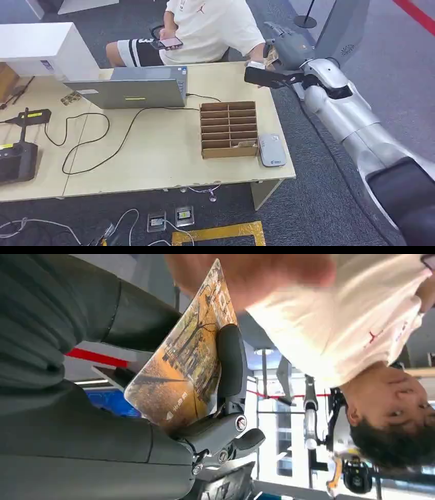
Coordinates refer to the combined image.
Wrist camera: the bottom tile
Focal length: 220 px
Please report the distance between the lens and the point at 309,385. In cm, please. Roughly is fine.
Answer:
169
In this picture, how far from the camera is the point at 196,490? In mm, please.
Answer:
2324
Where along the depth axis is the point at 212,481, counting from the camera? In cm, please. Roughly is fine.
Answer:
242
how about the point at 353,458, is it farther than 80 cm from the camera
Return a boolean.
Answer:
True
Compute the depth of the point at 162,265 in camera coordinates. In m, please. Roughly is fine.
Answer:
1.28
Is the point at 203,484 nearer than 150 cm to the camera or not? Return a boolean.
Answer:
False
